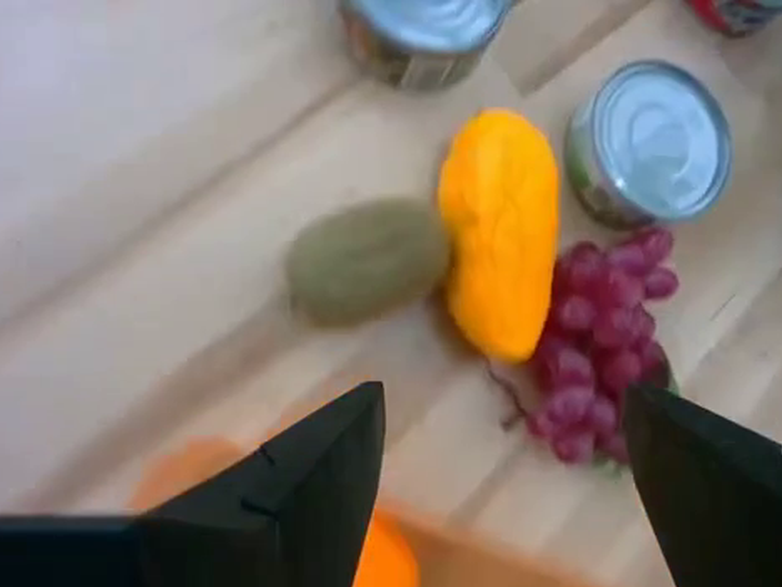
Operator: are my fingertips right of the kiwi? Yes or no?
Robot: Yes.
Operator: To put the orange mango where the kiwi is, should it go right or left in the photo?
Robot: Left.
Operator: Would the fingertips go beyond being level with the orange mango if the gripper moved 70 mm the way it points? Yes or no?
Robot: No.
